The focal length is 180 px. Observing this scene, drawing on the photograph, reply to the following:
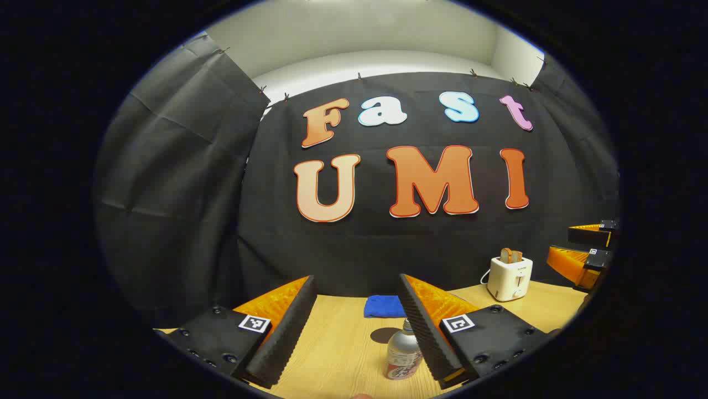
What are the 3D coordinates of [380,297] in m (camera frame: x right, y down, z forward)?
(0.105, 0.415, 0.583)

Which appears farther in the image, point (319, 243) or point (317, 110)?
point (317, 110)

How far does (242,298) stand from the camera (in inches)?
24.98

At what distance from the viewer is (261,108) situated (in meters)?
1.08

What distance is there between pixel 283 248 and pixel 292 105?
104.2cm

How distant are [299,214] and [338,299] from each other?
0.45 metres

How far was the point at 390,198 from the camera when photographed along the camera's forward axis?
2.178ft

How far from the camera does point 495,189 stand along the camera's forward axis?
57.7 centimetres

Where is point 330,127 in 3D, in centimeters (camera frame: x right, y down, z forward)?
(-12.2, -45.3, 85.8)

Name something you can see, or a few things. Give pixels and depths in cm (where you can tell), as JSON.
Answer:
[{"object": "white toaster", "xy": [510, 277]}, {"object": "wooden table", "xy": [343, 354]}, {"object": "folded blue cloth", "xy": [384, 306], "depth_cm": 50.1}, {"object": "silver water bottle", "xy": [401, 357]}]

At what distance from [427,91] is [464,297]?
1.16m

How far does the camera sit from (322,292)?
0.68 m

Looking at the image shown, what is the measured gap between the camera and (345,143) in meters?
0.79

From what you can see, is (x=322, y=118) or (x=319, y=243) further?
(x=322, y=118)

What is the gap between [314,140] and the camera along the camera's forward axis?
856 mm

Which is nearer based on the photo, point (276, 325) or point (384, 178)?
point (276, 325)

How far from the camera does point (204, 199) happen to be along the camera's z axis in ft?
1.89

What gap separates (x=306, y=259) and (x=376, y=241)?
0.31 m
